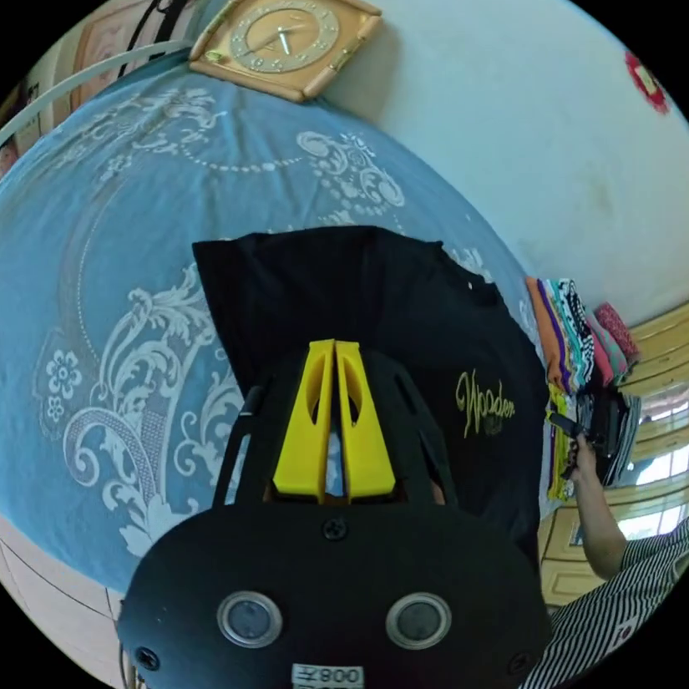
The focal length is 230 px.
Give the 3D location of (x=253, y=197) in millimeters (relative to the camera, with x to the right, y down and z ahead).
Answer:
(-149, -245, 329)

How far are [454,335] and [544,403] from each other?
2.223 ft

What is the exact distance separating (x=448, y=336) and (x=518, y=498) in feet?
1.765

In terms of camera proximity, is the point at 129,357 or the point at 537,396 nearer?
the point at 129,357

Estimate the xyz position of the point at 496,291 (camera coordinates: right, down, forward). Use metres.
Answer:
(0.492, -0.174, 0.659)

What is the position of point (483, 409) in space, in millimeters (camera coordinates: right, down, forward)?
(323, 148, 478)

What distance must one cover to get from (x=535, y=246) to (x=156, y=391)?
161.9 cm

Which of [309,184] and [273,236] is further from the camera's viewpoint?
[309,184]

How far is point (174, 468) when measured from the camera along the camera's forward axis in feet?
0.595

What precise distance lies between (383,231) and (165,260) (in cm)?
39.1

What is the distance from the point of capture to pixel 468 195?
2.901 ft

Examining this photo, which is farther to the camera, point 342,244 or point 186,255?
point 342,244

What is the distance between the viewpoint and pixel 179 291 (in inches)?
9.30

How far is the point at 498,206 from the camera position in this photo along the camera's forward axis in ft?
2.889

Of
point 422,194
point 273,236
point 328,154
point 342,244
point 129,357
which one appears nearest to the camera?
point 129,357

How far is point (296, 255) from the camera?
0.337 metres

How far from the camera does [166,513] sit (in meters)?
0.159

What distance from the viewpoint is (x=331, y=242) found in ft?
1.235

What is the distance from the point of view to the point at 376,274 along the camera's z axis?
40.8cm

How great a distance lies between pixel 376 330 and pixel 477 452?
35.6 centimetres

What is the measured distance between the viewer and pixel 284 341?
29.1 centimetres

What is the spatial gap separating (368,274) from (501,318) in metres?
0.525

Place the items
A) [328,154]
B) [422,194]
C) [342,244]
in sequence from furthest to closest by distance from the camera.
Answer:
[422,194] → [328,154] → [342,244]
